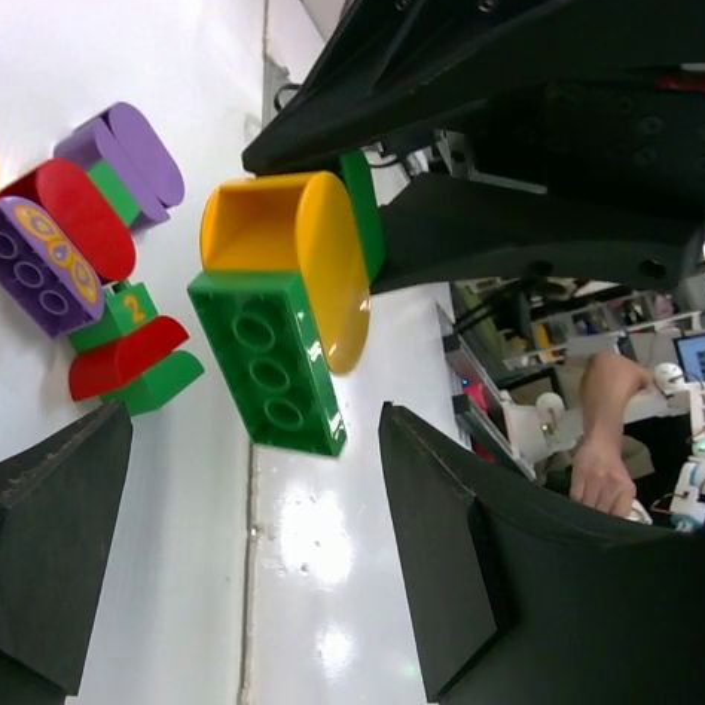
Please say which is farther from the gripper's fingertips: the purple brick @ column 27, row 252 or the small green brick @ column 103, row 176.
The small green brick.
Picture the gripper moving 30 mm forward the way it points: would its fingertips end up past the green square plastic brick @ column 255, row 317? Reply YES or NO.
YES.
Picture-wise, is the small green brick @ column 103, row 176 up or down from the green square plastic brick @ column 255, row 317?
Up.
To put the green square plastic brick @ column 255, row 317 where the purple brick @ column 27, row 252 is, should it go right or left in the photo?
Left.
